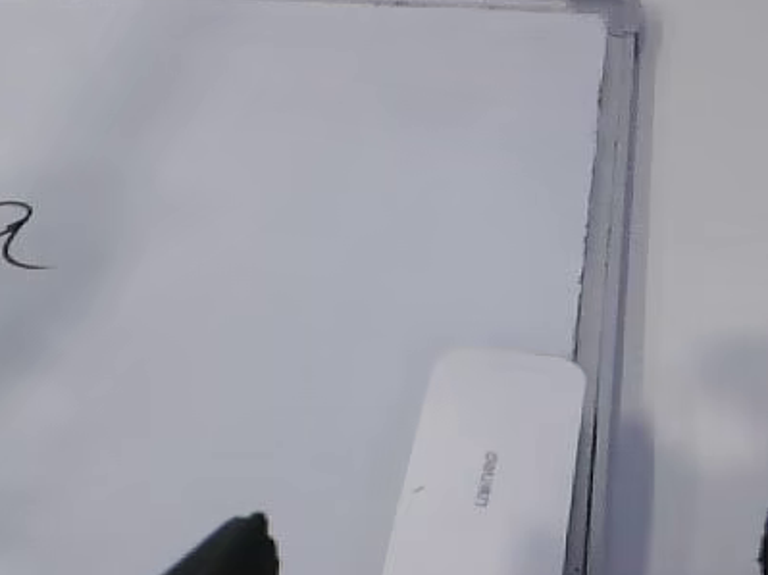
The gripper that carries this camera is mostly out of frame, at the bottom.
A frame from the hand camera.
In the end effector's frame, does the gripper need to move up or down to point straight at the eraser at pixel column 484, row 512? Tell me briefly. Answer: Go down.
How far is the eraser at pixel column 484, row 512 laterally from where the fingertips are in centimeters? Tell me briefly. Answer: Roughly 0.8 centimeters left.
